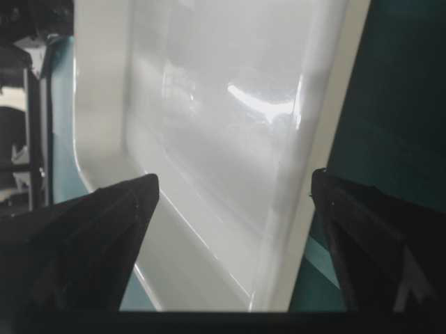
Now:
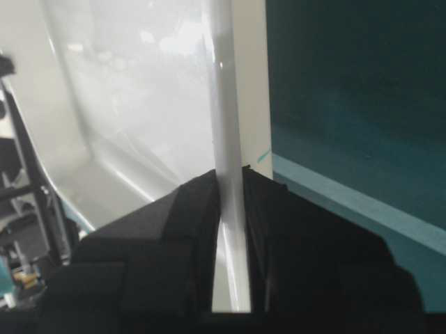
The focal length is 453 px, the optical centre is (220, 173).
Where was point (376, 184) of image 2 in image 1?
hidden
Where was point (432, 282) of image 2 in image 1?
out of view
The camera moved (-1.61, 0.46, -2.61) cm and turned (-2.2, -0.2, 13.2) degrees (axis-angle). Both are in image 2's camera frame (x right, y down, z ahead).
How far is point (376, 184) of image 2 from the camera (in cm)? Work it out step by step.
Same point in image 1: hidden, so can't triangulate
Depth by eye ≈ 21.1 cm
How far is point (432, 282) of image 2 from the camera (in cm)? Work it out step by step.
Same point in image 1: out of view, so can't triangulate
Depth by eye ≈ 20.4 cm
